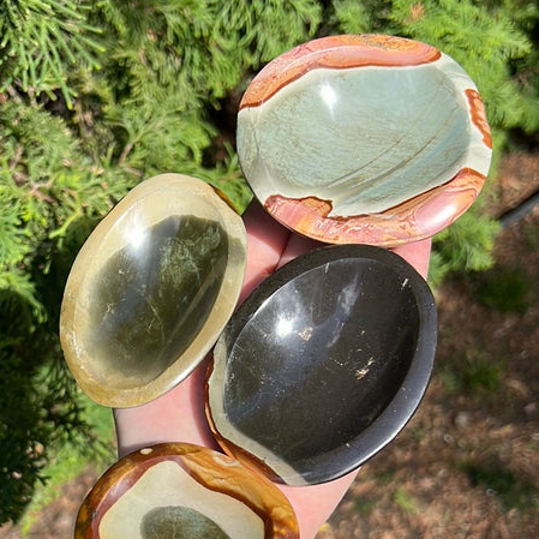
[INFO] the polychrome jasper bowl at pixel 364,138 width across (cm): 8.9
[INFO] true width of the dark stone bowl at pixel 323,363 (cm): 6.9
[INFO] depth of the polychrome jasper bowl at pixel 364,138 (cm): 39.3
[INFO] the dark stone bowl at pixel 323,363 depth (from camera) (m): 0.383
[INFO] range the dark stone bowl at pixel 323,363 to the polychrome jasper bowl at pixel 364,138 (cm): 8.2
